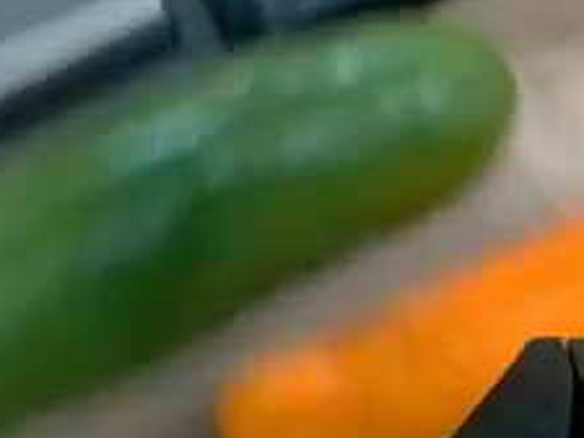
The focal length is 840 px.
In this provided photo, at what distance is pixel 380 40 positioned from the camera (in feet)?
0.549

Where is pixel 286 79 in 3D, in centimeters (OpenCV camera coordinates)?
(0.0, -2.6, 16.1)

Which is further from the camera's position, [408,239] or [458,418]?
[408,239]

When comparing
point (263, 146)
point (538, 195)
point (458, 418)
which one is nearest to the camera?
point (458, 418)

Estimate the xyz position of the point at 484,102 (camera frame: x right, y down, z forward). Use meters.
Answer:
(0.038, -0.023, 0.163)

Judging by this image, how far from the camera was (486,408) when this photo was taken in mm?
81

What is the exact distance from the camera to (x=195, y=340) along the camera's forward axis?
16.5cm

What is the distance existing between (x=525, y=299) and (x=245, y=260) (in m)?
0.051

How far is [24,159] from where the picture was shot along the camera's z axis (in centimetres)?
16.7

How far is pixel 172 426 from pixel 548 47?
0.117m

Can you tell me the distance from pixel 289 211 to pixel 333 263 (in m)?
0.018

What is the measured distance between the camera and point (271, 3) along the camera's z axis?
180 mm

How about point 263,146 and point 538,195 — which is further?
point 538,195

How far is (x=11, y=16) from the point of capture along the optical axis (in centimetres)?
138.2

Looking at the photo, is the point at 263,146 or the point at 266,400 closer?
the point at 266,400

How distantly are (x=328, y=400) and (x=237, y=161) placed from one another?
4.7 cm

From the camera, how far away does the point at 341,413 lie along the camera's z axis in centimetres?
12.9

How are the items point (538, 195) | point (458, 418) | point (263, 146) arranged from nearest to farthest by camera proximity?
point (458, 418) < point (263, 146) < point (538, 195)

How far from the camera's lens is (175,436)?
0.176m

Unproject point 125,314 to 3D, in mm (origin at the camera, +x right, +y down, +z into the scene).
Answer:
(-27, 16, 155)

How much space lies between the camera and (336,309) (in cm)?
17.8

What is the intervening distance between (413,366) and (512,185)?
0.214 ft

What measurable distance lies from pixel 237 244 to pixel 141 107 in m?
0.032
